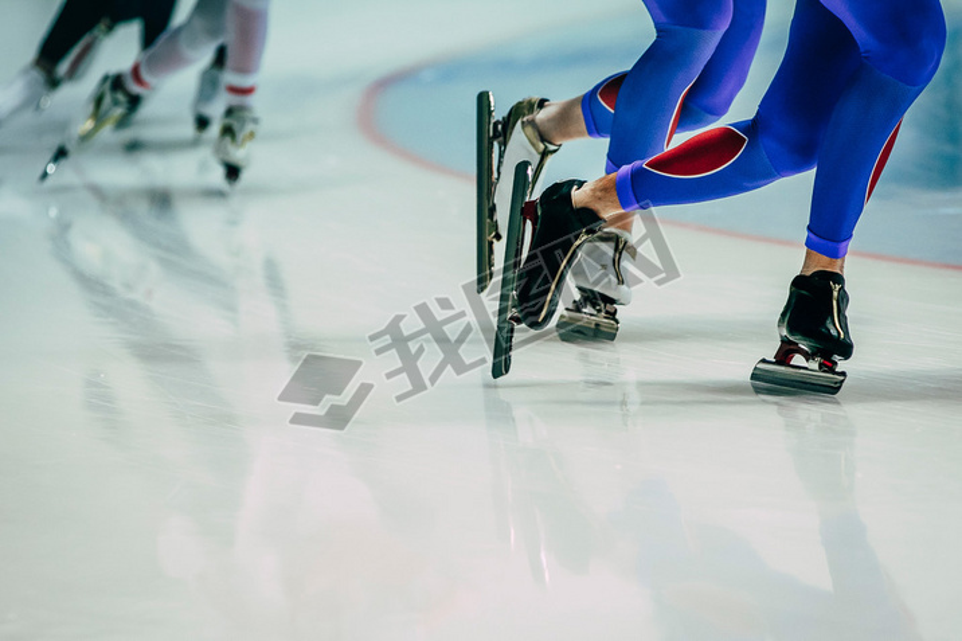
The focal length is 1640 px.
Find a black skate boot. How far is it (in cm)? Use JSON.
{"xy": [552, 251], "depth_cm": 312.9}
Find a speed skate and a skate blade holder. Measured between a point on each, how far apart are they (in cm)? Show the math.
Speed skate: at (512, 270), depth ≈ 312.3 cm
Skate blade holder: at (796, 374), depth ≈ 301.1 cm
Offset in the image plane ≈ 55.5 cm
Depth offset = 312.3 − 301.1 = 11.2 cm
Total distance = √(offset in the image plane² + depth offset²) = √(55.5² + 11.2²) = 56.6 cm
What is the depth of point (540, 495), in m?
2.53
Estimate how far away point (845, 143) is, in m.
2.92
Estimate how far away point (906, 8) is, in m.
2.77
